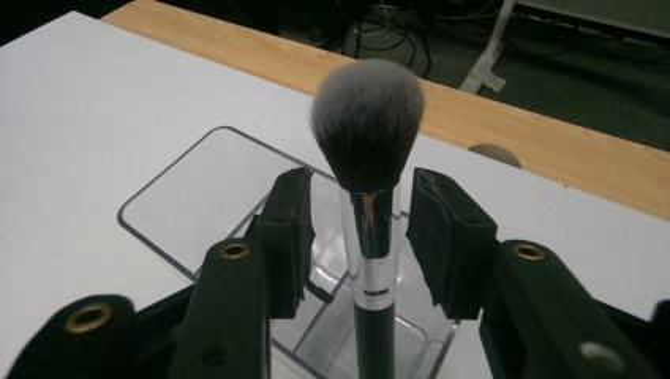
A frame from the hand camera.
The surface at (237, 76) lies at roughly 35.3 cm from the camera.
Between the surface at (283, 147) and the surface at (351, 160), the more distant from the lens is the surface at (283, 147).
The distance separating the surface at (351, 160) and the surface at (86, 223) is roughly 25.0 cm.
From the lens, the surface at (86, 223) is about 25.3 cm away.
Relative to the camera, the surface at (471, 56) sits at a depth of 155.5 cm.
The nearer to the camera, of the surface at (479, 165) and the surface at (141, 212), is the surface at (141, 212).
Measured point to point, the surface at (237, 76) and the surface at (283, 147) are 11.6 cm apart.
